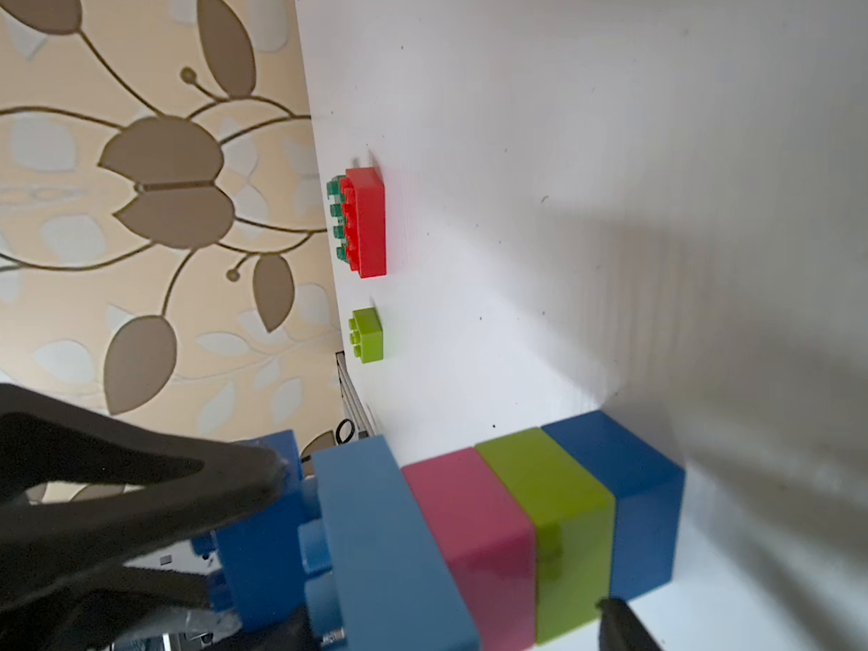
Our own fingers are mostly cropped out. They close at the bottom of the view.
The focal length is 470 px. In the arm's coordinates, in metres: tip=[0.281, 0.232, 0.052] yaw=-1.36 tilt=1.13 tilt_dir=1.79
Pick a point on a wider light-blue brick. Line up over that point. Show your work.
Wider light-blue brick: pixel (396, 606)
Spot straight below the gripper: (650, 546)
Gap right in the image ~ 0.008 m (measured parallel to the ground, though from here the point appears left of the landing spot)
Gap up in the image ~ 0.025 m (measured parallel to the ground, though from here the point appears below the landing spot)
Image right, in the arm's axes = (cos(yaw), sin(yaw)) = (cos(-1.36), sin(-1.36)) = (0.209, -0.978)
Image up, in the arm's axes = (-sin(yaw), cos(yaw)) = (0.978, 0.209)
Move = gap right * image right + gap up * image up = 0.008 * (0.209, -0.978) + 0.025 * (0.978, 0.209) = (0.026, -0.003) m
Goal = tip + move = (0.281, 0.232) + (0.026, -0.003) = (0.307, 0.229) m
Distance to move = sqrt(0.026**2 + (-0.003)**2) = 0.026 m
Lined up before moving (within 0.02 m)? 0.026 >= 0.02, so no
